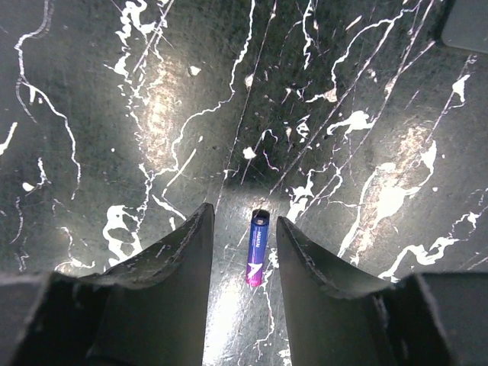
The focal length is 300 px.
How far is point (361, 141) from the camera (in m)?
0.149
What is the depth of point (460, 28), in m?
0.123
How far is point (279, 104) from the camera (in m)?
0.146
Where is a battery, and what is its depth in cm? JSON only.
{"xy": [260, 221], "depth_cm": 16.7}
